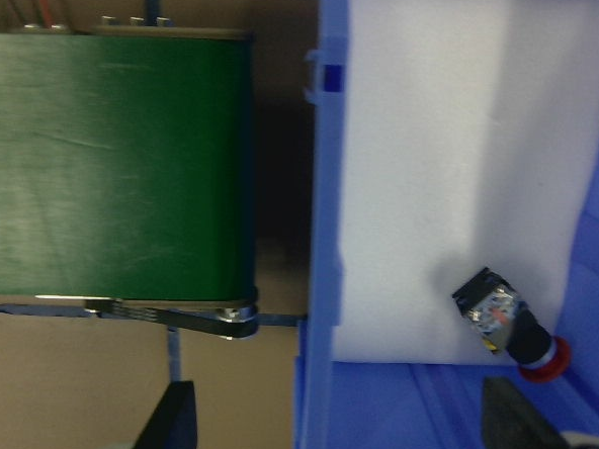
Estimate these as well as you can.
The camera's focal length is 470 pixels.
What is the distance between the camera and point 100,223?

Somewhere near 0.272m.

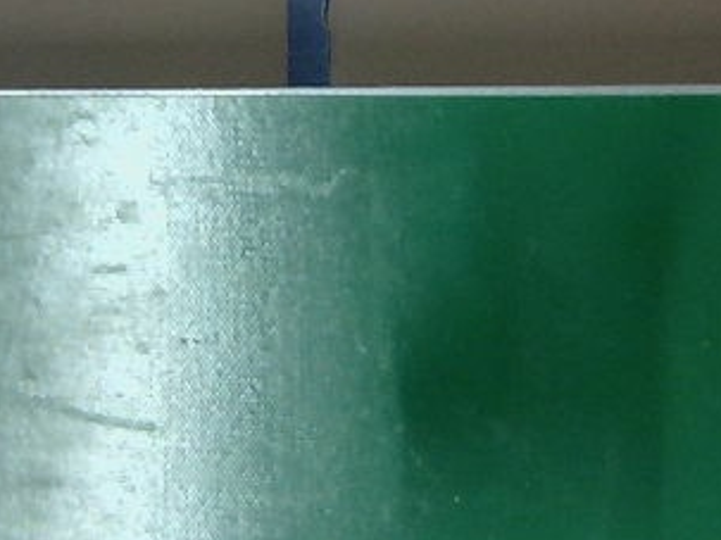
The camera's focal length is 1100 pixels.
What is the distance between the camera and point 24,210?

Somewhere near 0.193m.

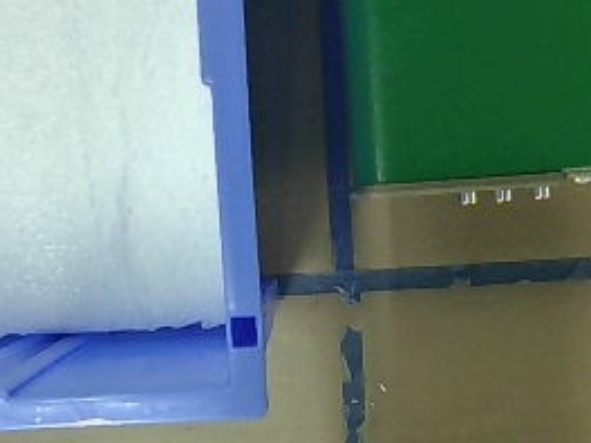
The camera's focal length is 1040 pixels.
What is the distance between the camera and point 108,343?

Somewhere near 0.425m.

